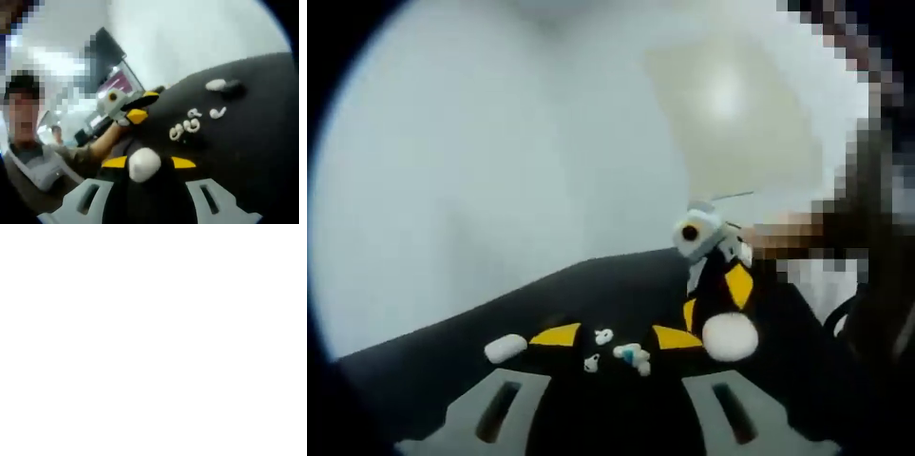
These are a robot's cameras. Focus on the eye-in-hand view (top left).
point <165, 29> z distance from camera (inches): 22.1
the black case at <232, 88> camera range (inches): 5.4
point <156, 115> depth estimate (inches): 13.7
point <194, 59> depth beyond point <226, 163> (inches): 20.3
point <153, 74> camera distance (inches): 52.5
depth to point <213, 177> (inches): 2.5
